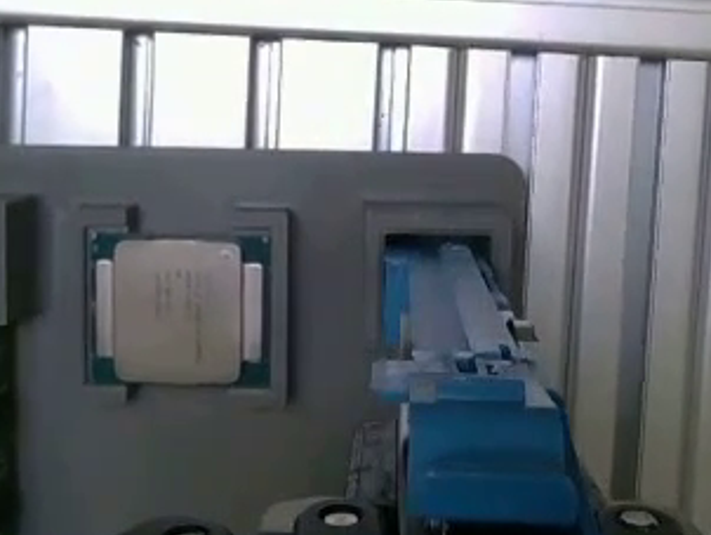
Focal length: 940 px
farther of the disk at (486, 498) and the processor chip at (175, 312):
processor chip
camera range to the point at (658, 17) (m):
0.285
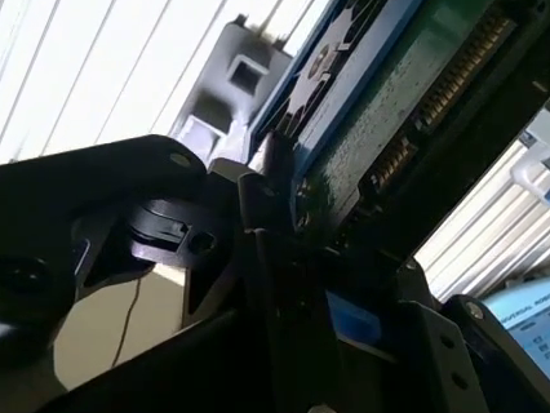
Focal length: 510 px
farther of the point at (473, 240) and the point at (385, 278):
point at (473, 240)
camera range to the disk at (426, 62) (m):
0.104
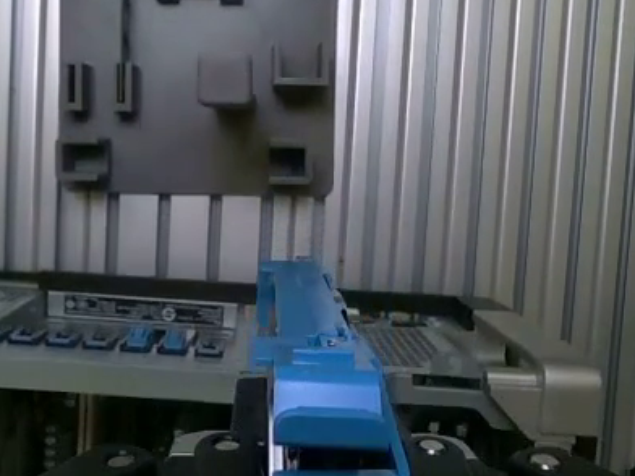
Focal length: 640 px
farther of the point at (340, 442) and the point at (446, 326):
point at (446, 326)
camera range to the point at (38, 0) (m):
0.455
